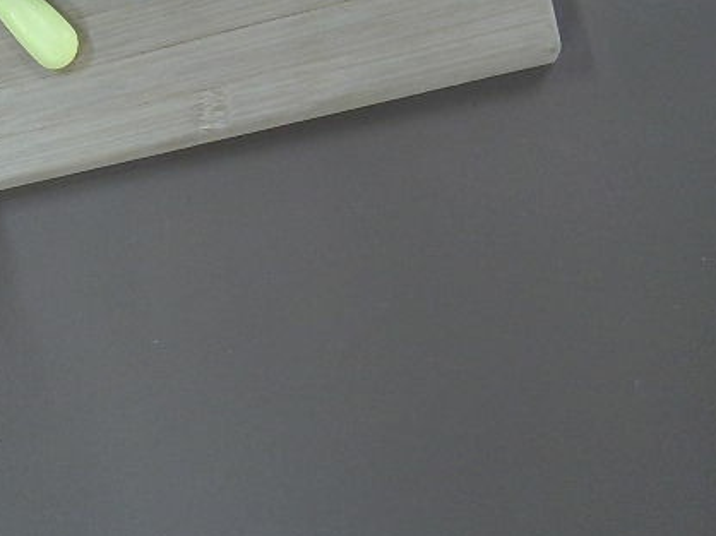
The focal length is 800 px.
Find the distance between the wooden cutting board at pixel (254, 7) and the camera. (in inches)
Roughly 13.0 in.

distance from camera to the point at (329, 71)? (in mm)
Its depth is about 326 mm.

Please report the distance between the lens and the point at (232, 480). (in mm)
Maybe 350 mm.

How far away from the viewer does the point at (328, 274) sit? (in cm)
Looks like 34.3 cm.

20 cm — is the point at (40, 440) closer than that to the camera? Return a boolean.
false

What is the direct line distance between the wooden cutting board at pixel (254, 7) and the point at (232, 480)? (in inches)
Approximately 8.0 in.

